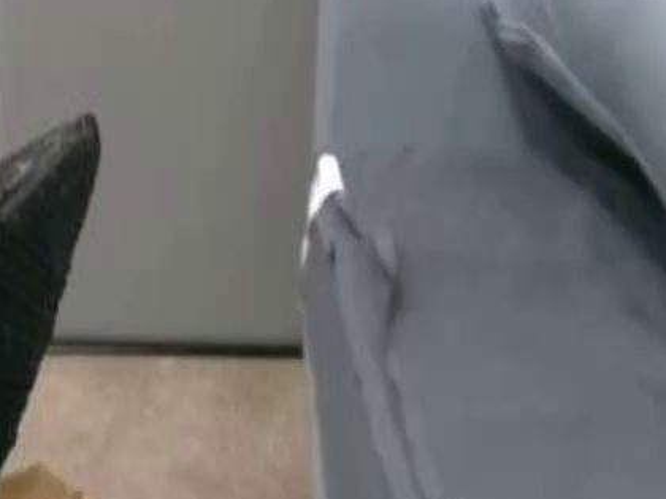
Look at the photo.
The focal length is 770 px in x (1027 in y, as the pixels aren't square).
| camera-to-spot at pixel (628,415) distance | 37.6 cm. |
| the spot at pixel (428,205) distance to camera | 64.7 cm. |
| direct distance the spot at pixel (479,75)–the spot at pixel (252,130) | 34.9 cm. |
